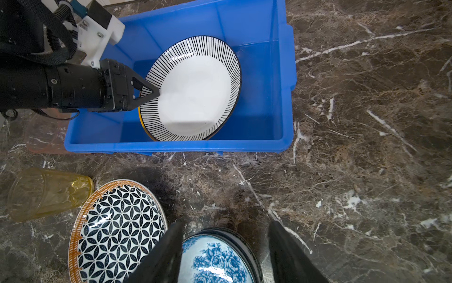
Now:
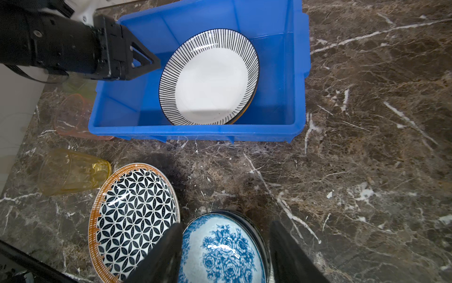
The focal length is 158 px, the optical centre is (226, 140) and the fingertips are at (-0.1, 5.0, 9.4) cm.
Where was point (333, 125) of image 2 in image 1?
[320, 134]
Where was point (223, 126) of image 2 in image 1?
[210, 141]
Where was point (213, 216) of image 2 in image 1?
[203, 237]
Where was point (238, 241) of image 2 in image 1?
[230, 259]
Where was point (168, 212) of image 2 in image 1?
[156, 229]
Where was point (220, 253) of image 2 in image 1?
[212, 272]
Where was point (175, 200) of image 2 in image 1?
[163, 217]
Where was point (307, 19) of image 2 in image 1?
[292, 29]
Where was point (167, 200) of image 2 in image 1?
[154, 217]
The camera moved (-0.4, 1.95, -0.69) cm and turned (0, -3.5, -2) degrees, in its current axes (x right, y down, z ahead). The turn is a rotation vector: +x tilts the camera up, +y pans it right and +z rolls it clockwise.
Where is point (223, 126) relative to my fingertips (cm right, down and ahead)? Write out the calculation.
In image 1: (210, 141)
Lens distortion: small, but non-square pixels can throw off triangulation
Depth: about 21.6 cm
Right of the camera = (x - centre x) * depth / focal length = (223 - 226) * 21.6 / 158 = -0.4 cm
Down from the camera = (y - centre y) * depth / focal length = (126 - 140) * 21.6 / 158 = -1.9 cm
From the fingertips = (right, down, depth) - fingertips = (-0.4, -1.9, 21.6) - (-0.1, 5.0, 9.4) = (-0.3, -6.9, 12.2) cm
Between the fingers? no
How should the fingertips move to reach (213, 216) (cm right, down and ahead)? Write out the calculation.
In image 1: (203, 237)
Lens distortion: small, but non-square pixels can throw off triangulation
Depth: about 20.6 cm
Right of the camera: about -1.6 cm
Down from the camera: about 9.3 cm
From the fingertips = (right, down, depth) - fingertips = (-1.6, 9.3, 20.6) - (-0.1, 5.0, 9.4) = (-1.5, 4.3, 11.2) cm
Between the fingers? no
